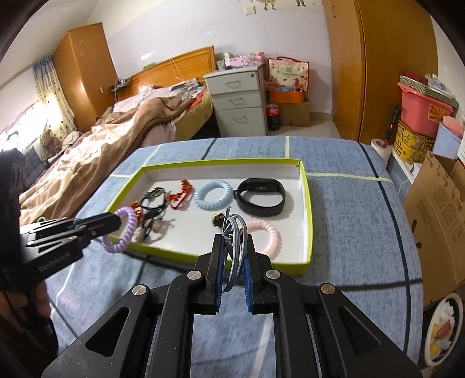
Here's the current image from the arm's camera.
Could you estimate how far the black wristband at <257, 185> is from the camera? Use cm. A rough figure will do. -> Its depth is about 23 centimeters.
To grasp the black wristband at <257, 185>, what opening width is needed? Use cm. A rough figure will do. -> About 7 centimeters across.
